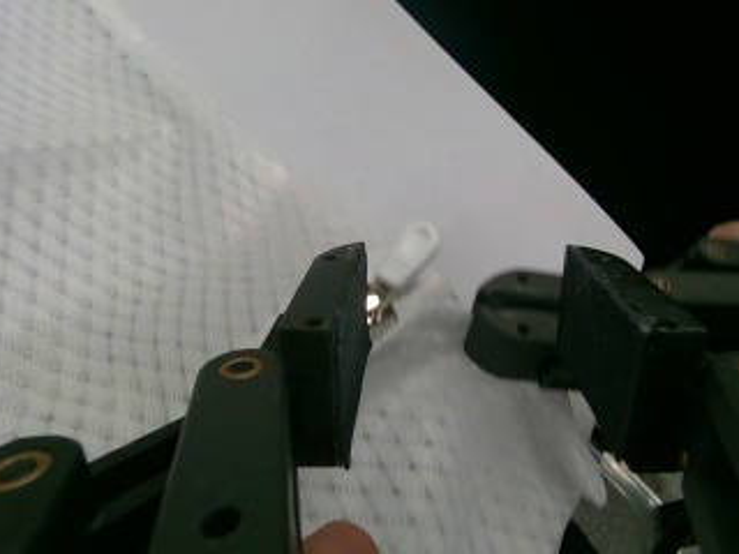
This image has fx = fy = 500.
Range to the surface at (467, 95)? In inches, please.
14.0 inches
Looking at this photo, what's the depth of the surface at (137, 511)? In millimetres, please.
63 millimetres
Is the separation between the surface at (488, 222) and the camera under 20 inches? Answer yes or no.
yes
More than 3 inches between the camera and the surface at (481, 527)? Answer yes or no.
yes
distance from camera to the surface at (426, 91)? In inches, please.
12.7 inches
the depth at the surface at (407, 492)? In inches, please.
6.3 inches
